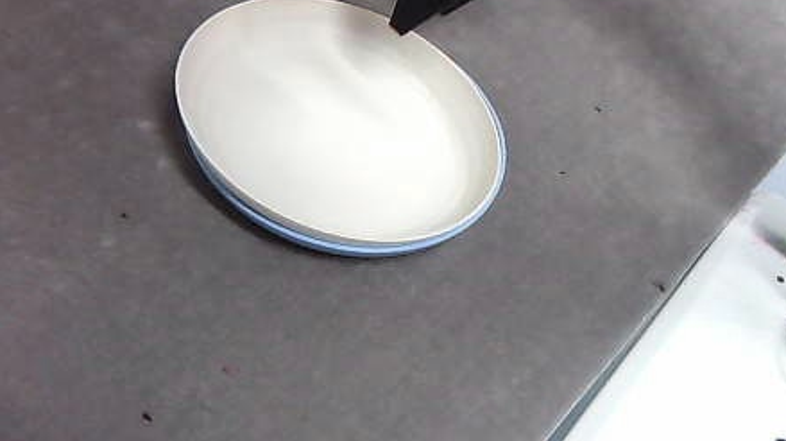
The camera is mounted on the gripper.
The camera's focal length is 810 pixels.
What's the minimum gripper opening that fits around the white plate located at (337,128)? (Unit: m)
Looks like 0.207 metres.

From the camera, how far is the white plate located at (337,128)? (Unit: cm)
Estimated at 52.7 centimetres.

